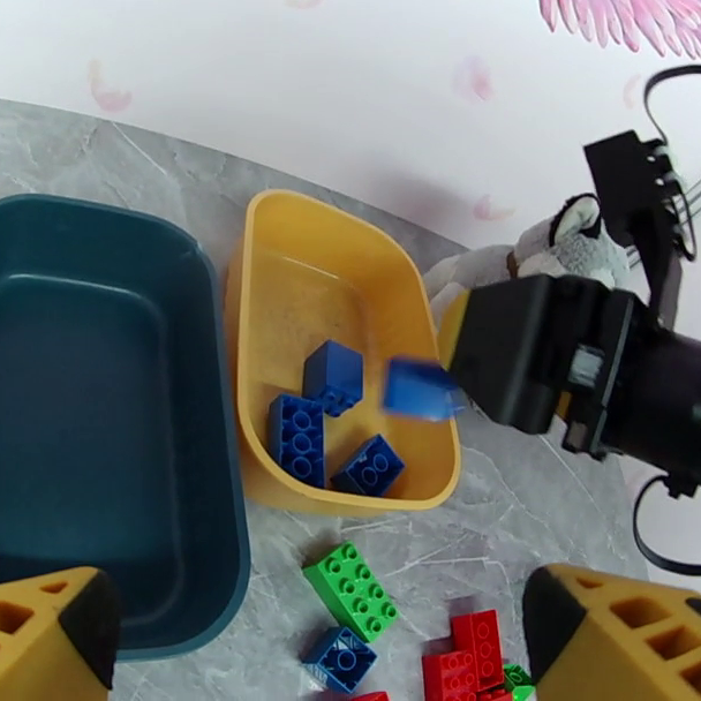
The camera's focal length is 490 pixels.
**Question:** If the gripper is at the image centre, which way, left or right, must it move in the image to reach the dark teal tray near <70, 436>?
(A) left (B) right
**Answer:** (A) left

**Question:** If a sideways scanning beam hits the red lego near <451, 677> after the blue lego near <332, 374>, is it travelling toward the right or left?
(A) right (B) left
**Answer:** (A) right

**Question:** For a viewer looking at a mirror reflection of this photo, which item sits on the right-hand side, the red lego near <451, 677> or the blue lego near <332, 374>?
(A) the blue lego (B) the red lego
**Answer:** (A) the blue lego

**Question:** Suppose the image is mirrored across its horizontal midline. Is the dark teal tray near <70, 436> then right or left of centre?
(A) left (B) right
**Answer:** (A) left

